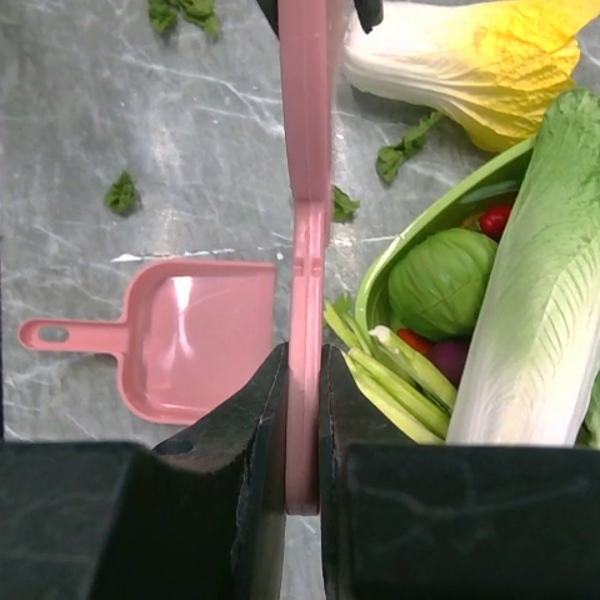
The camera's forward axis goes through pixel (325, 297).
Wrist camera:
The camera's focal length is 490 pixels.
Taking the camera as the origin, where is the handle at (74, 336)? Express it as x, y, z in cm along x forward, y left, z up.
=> (40.8, 20.9, -3.3)
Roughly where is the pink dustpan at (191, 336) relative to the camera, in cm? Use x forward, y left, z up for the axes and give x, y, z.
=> (44.2, 11.9, -3.6)
